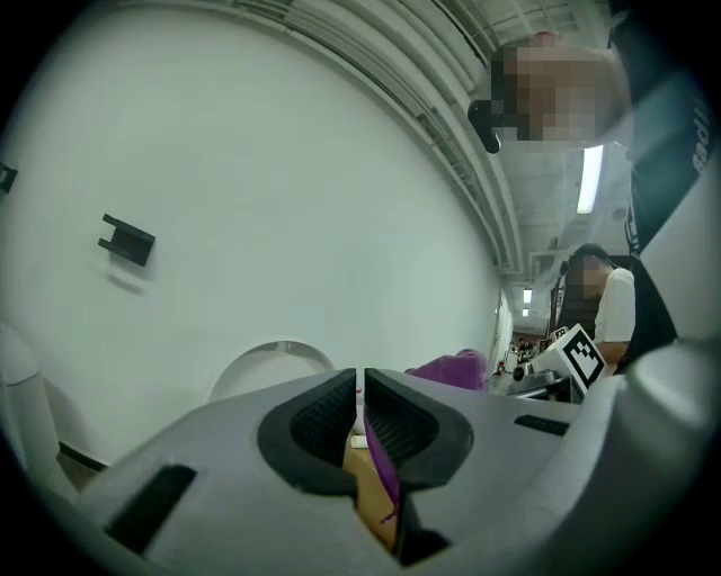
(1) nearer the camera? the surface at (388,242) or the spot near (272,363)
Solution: the spot near (272,363)
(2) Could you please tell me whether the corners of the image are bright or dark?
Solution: The corners of the image are dark.
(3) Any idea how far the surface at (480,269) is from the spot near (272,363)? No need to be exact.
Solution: 2525 millimetres
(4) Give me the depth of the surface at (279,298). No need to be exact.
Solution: 564 millimetres
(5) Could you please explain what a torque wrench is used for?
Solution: A torque wrench is used to tighten a nut or bolt to a specific torque.
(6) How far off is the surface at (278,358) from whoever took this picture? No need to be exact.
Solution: 350 millimetres
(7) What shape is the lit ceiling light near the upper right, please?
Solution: A long, narrow strip
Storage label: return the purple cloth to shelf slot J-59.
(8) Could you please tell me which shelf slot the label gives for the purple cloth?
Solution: The label gives shelf slot J-59.
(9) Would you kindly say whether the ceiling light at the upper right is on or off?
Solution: The ceiling light is on.
